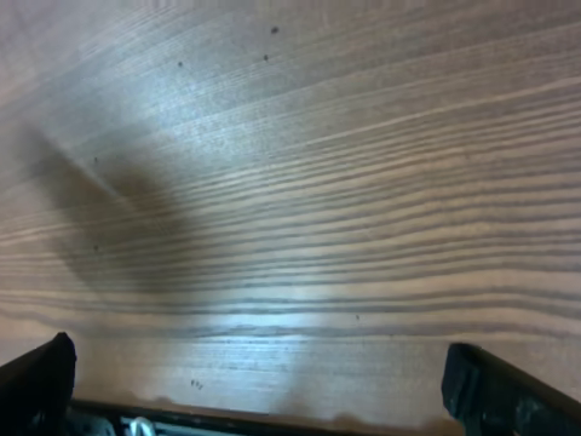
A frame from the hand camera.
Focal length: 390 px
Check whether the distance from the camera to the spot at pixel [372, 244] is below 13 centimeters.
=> no
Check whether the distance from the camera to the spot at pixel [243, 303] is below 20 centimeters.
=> no
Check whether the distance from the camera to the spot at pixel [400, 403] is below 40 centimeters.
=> yes
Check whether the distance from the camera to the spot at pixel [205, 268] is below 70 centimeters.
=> yes
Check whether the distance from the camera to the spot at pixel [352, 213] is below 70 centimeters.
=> yes
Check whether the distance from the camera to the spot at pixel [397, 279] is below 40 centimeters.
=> yes
